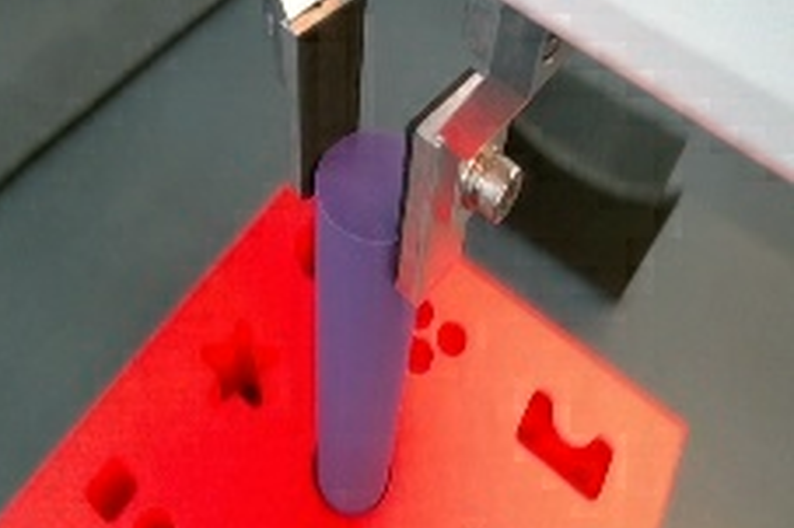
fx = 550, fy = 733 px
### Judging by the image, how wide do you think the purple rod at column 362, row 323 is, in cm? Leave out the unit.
2.7

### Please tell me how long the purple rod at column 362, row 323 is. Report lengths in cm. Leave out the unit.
12.3

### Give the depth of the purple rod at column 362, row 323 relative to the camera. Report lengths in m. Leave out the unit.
0.158

